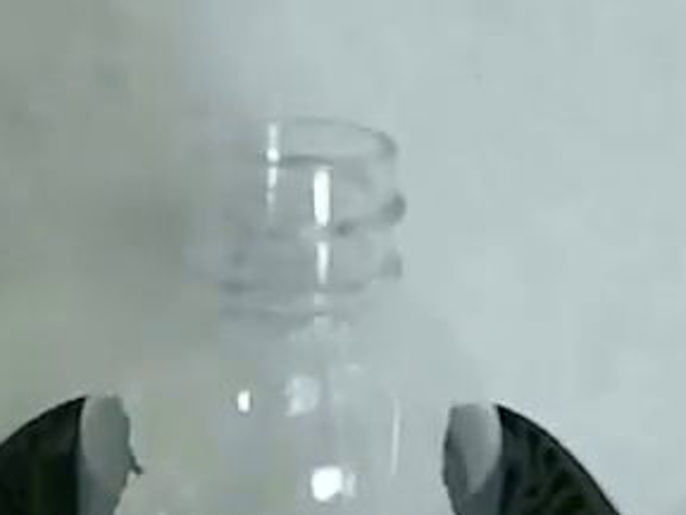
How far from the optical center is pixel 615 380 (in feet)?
0.496

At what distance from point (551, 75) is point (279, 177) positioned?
0.036m

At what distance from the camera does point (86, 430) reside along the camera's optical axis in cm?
12.8

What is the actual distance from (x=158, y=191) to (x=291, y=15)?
1.12 inches

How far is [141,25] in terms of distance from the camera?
13.4cm

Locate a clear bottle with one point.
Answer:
(296, 468)

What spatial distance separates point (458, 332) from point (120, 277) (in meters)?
0.047

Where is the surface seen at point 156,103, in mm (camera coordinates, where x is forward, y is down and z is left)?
(137, -19, 24)

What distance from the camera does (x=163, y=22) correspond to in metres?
0.134

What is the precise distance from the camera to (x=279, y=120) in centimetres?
13.8

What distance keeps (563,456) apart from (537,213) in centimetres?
3.6

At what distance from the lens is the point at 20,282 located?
144 millimetres

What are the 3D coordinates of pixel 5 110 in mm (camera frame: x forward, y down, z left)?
(137, -19, 43)

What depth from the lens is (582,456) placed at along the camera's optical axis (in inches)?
6.09

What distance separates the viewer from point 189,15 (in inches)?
5.27
